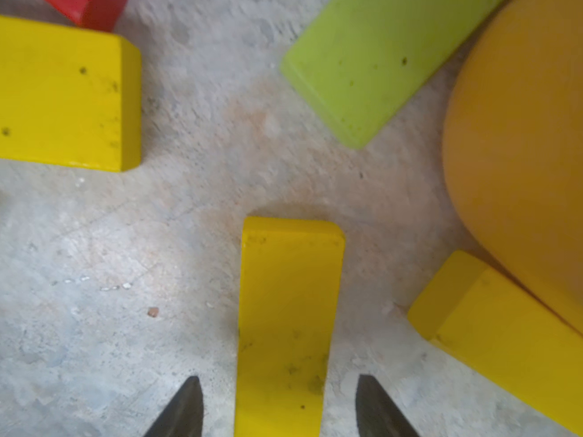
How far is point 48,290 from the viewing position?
0.312 ft

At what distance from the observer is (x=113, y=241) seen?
0.307 ft

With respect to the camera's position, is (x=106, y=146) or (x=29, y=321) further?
(x=29, y=321)

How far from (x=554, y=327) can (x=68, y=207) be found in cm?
16.1

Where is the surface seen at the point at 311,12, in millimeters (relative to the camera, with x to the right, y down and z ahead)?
(5, -54, 84)

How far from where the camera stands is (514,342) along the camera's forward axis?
10.4cm

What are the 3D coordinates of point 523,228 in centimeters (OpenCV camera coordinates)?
(5.0, 0.2, 6.6)

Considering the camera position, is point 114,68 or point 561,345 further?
point 561,345

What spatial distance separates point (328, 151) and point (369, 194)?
0.064ft

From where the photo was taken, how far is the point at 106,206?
0.091 metres

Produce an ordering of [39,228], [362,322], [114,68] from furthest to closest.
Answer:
[362,322] > [39,228] > [114,68]

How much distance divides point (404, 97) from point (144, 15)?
73 millimetres

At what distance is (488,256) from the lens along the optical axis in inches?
4.34

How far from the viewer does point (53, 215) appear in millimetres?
89

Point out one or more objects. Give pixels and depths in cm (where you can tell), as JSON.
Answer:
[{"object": "yellow bar", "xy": [288, 305]}, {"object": "yellow block", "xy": [527, 350], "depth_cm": 10.5}]

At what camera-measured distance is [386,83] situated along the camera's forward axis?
77 millimetres

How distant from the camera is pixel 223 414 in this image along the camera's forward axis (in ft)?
0.379

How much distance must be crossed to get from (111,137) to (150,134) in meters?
0.015
